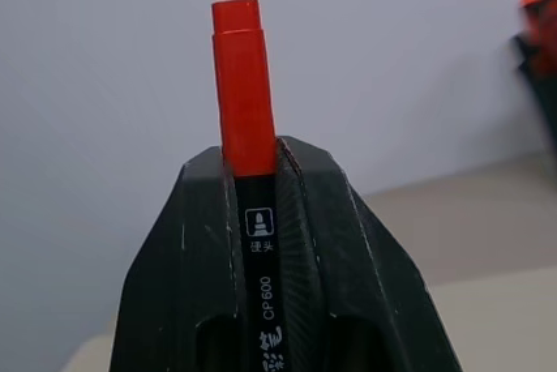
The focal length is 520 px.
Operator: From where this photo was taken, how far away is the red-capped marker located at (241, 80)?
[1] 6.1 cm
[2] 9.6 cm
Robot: 2
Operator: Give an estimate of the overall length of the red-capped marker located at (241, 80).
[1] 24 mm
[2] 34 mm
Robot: 2
